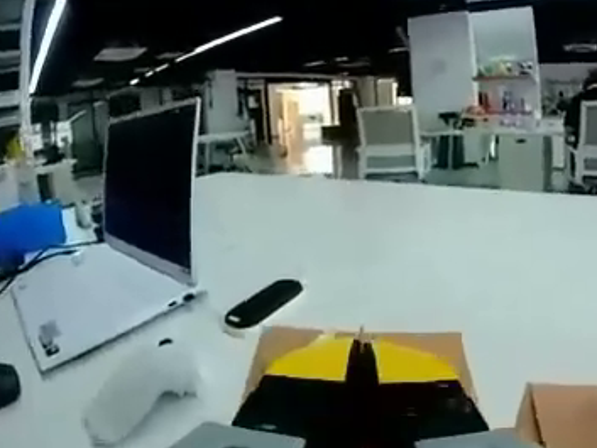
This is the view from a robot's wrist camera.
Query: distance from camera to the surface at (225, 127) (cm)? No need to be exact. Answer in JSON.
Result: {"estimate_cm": 502}
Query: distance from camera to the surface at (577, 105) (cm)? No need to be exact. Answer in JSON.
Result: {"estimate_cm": 176}
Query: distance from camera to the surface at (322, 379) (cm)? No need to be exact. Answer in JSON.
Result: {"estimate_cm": 8}
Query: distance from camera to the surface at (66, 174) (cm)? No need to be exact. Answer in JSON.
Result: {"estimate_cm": 416}
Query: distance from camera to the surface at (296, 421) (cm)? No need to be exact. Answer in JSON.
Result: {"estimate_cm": 7}
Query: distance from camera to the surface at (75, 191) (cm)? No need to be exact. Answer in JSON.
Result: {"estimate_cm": 428}
